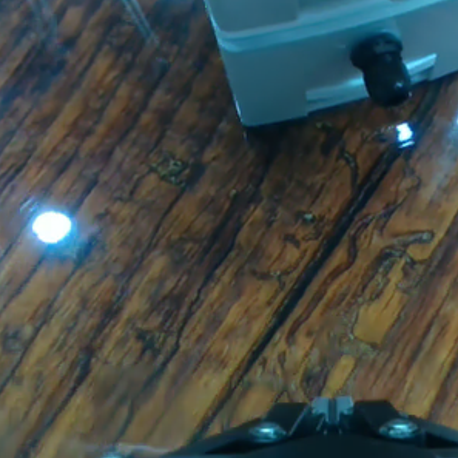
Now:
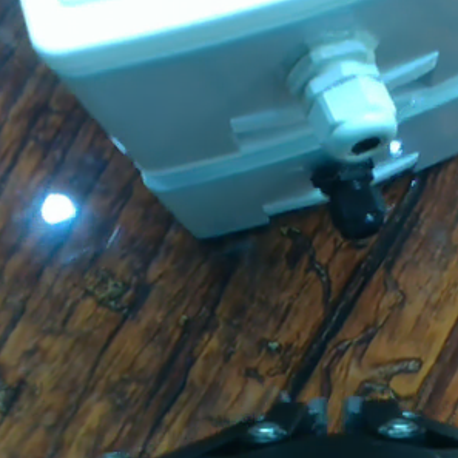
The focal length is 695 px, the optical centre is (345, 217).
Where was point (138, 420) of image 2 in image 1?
[193, 271]
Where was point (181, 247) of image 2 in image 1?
[231, 136]
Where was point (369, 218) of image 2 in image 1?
[398, 85]
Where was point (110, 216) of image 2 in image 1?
[171, 109]
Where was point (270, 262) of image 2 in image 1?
[307, 150]
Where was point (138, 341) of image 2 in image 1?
[194, 209]
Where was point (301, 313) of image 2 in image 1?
[332, 191]
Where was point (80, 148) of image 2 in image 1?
[148, 53]
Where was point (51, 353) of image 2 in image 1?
[120, 216]
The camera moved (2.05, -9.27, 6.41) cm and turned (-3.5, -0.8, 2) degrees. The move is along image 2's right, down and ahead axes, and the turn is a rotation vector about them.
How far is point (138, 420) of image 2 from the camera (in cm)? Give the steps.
In image 1: (193, 271)
Lens distortion: small
Corrected for the turn = (193, 271) rotated by (3.5, 0.8, -2) degrees = (205, 233)
Parallax in y = 233 − 420 = -187 px
Pixels from centre = 233 − 217 = 16 px
Depth = (focal length × move down − pixels from centre × move ahead) ÷ parallax = (695 × (-9.27) − 16 × 6.41) ÷ (-187) = (-6442.65 − 102.56) ÷ (-187) = -6545.21 ÷ (-187) = 35.0 cm
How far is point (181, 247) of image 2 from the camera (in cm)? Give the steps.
In image 1: (231, 136)
Lens distortion: small
Corrected for the turn = (231, 136) rotated by (3.5, 0.8, -2) degrees = (236, 97)
Parallax in y = 97 − 247 = -150 px
Pixels from centre = 97 − 217 = -120 px
Depth = (focal length × move down − pixels from centre × move ahead) ÷ parallax = (695 × (-9.27) − (-120) × 6.41) ÷ (-150) = (-6442.65 − (-769.2)) ÷ (-150) = -5673.45 ÷ (-150) = 37.8 cm
